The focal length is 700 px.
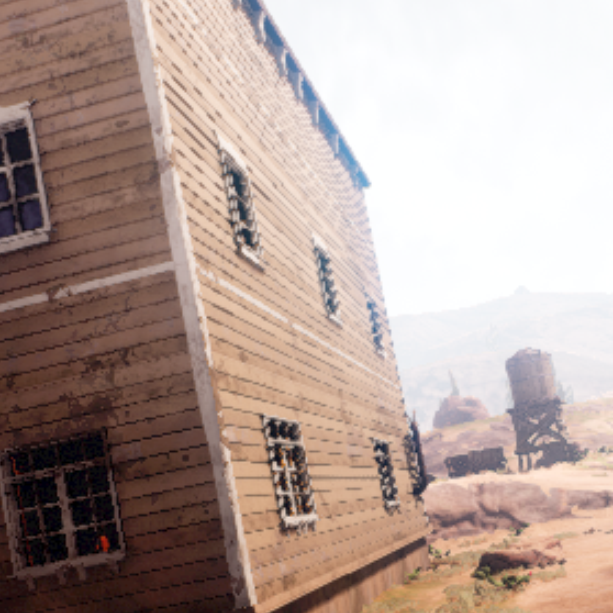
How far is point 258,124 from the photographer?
13.1 meters

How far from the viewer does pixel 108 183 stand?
30.8ft

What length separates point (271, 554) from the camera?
8.58 meters

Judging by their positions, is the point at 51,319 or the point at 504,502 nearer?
the point at 51,319

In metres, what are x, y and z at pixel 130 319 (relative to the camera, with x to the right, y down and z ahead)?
(-1.93, 0.26, 8.91)

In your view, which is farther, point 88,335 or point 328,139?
point 328,139

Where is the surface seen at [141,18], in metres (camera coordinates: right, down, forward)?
(-1.74, -3.18, 9.70)

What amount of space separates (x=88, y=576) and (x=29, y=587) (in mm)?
733

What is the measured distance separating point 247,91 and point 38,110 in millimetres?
4013

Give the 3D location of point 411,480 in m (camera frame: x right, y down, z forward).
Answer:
(2.79, 4.62, 18.13)

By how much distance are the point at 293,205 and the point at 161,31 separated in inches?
169

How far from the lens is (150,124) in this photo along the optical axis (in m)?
9.37

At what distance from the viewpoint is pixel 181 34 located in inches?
424

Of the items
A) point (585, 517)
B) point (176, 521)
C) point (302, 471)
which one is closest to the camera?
point (176, 521)

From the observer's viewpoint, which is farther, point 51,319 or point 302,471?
point 302,471

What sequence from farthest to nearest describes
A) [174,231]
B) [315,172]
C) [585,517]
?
[585,517] > [315,172] > [174,231]

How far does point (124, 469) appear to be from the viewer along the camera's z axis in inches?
336

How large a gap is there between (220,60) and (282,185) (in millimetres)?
2277

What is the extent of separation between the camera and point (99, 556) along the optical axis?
833 cm

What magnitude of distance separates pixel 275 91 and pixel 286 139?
35.8 inches

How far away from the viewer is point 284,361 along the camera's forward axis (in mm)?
11052

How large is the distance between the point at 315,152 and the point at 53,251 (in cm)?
850

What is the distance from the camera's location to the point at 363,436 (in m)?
14.4
